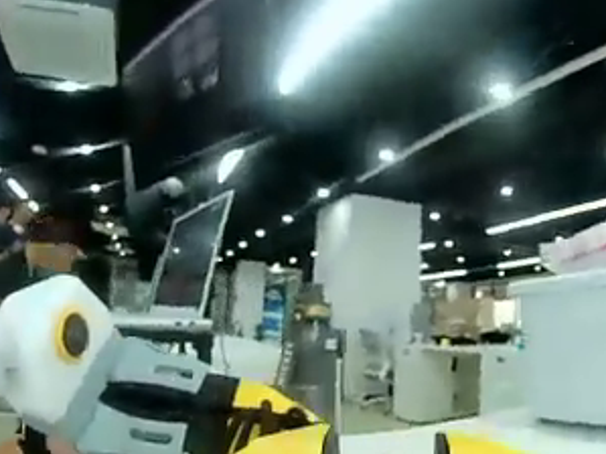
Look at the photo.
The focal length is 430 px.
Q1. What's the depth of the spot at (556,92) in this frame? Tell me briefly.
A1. The camera sees the spot at (556,92) at a depth of 3.12 m.

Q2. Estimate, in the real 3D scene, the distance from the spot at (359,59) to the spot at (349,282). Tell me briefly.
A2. Measured in 3D, the distance from the spot at (359,59) to the spot at (349,282) is 2.77 m.

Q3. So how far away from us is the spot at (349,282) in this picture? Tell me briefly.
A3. The camera is separated from the spot at (349,282) by 5.15 m.

